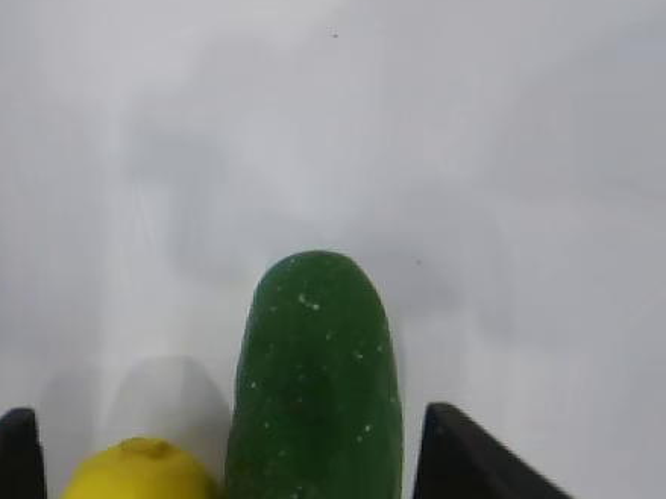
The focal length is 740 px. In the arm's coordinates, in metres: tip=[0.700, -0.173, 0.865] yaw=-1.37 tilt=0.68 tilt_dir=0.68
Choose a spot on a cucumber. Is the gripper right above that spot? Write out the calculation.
Cucumber: pixel (311, 496)
Going straight down, the gripper lands at: (294, 448)
Error right in the picture ≈ 0.003 m
Error up in the picture ≈ -0.010 m
Picture right, in the arm's axes = (cos(yaw), sin(yaw)) = (cos(-1.37), sin(-1.37)) = (0.199, -0.980)
Picture up, in the arm's axes = (-sin(yaw), cos(yaw)) = (0.980, 0.199)
Move = error right * picture right + error up * picture up = 0.003 * (0.199, -0.980) + (-0.010) * (0.980, 0.199) = (-0.009, -0.005) m
Target = tip + move = (0.700, -0.173) + (-0.009, -0.005) = (0.691, -0.178) m
Distance to move = sqrt((-0.009)^2 + (-0.005)^2) = 0.010 m
Lined up (within 0.02 m)? 0.010 < 0.02, so yes
